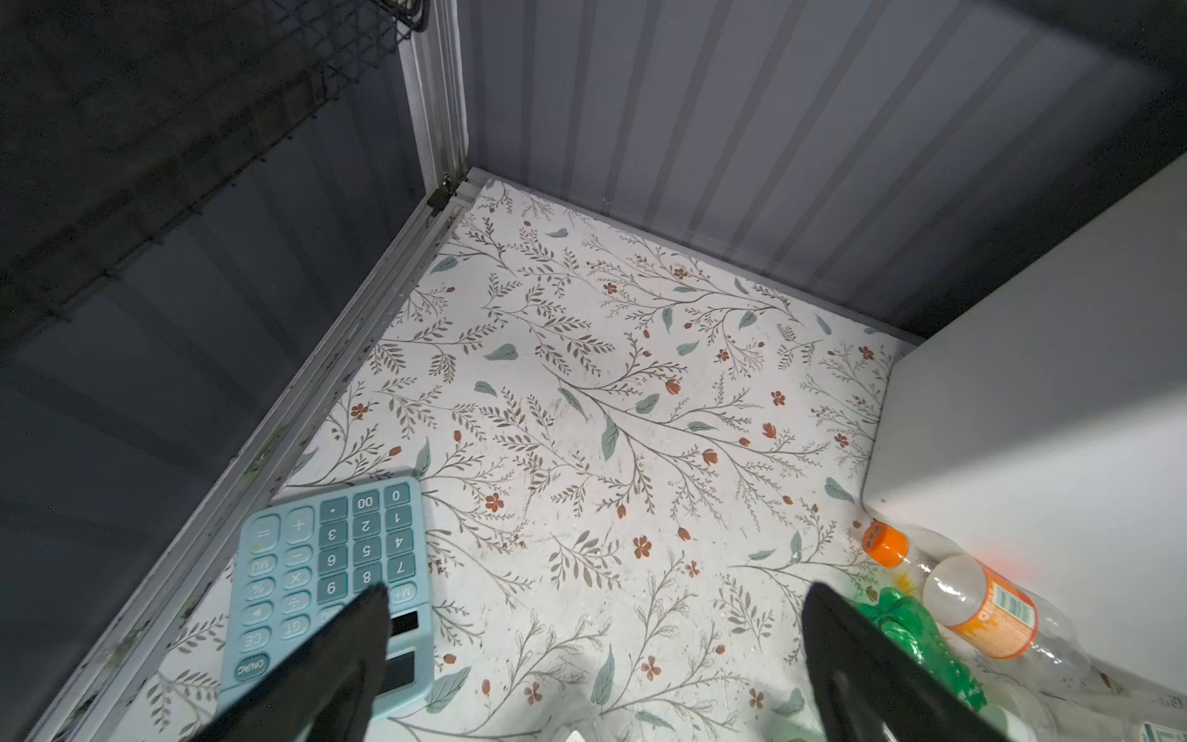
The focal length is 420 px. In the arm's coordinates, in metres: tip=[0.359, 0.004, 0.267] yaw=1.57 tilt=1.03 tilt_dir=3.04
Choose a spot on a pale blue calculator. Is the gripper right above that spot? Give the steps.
Pale blue calculator: at (328, 579)
Going straight down, the gripper lands at: (532, 636)
Error right in the picture ≈ -0.139 m
Error up in the picture ≈ 0.032 m
Picture right, in the arm's axes = (cos(yaw), sin(yaw)) = (cos(1.57), sin(1.57)) = (0.001, 1.000)
Picture up, in the arm's axes = (-sin(yaw), cos(yaw)) = (-1.000, 0.001)
Move = error right * picture right + error up * picture up = -0.139 * (0.001, 1.000) + 0.032 * (-1.000, 0.001) = (-0.032, -0.139) m
Goal = tip + move = (0.359, 0.004) + (-0.032, -0.139) = (0.327, -0.135) m
Length of the move = sqrt((-0.032)^2 + (-0.139)^2) = 0.143 m
Lined up (within 0.02 m)? 0.143 >= 0.02, so no
